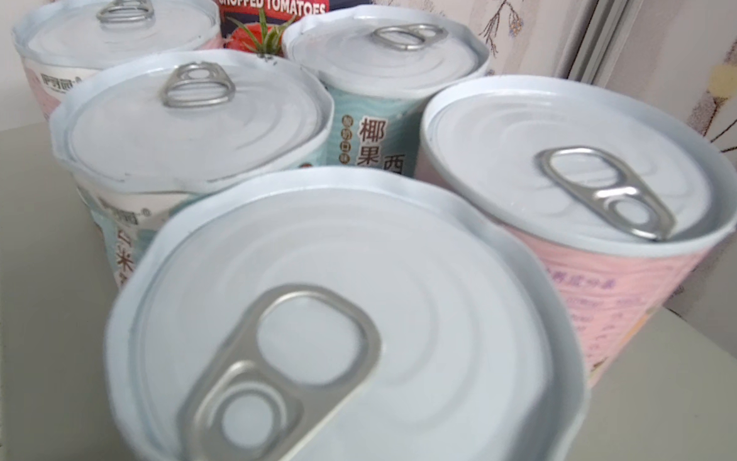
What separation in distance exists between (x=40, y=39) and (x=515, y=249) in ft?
0.55

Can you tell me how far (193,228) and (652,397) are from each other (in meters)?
0.14

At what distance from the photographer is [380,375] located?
6.4 centimetres

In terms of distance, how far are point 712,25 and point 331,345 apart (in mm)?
697

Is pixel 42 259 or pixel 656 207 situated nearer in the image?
pixel 656 207

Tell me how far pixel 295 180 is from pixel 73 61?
0.10 metres

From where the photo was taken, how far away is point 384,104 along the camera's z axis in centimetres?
13.5

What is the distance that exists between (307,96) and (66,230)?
117mm

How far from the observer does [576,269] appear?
0.309ft

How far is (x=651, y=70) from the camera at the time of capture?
63.6cm

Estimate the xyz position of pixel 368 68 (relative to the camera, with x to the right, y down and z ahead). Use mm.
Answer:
(-1, -50, 147)

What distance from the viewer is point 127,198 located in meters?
0.09

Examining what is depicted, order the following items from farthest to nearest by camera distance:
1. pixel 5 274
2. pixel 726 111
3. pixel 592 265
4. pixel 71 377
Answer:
pixel 726 111
pixel 5 274
pixel 71 377
pixel 592 265

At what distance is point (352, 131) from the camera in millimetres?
141

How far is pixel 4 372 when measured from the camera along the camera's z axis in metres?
0.11

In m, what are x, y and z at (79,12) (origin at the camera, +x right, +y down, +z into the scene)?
(-0.116, -0.081, 0.161)

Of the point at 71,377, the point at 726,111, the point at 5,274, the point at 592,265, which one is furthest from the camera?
the point at 726,111

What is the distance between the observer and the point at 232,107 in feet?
0.39

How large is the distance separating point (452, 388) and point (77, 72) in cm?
14.4

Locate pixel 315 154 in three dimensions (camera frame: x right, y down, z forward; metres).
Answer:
(-0.014, -0.018, 0.109)

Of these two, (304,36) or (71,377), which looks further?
(304,36)

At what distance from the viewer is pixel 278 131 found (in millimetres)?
112

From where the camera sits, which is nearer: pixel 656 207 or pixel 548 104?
pixel 656 207
